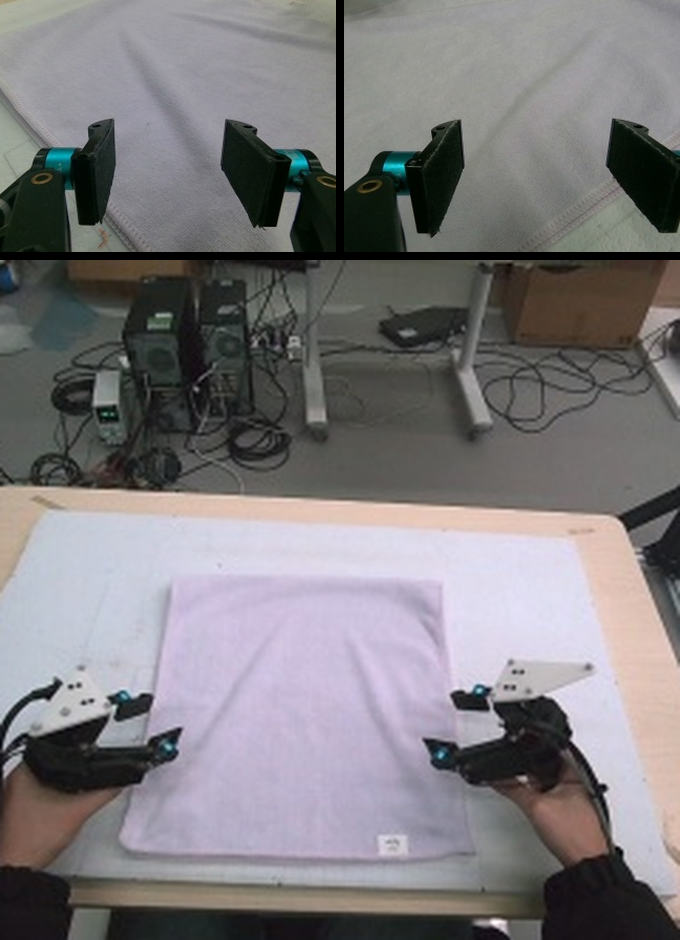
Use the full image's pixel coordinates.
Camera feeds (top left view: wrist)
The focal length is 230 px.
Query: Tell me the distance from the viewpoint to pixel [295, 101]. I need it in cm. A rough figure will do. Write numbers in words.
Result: Twenty-two centimetres.
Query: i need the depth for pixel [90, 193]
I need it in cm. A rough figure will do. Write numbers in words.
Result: Seven centimetres.
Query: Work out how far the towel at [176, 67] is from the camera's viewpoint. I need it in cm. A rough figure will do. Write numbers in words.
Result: Twenty-four centimetres.
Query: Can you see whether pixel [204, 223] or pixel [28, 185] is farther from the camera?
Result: Pixel [204, 223].
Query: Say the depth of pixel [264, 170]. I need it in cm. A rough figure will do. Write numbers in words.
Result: Eight centimetres.
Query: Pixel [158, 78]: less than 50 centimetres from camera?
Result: Yes.
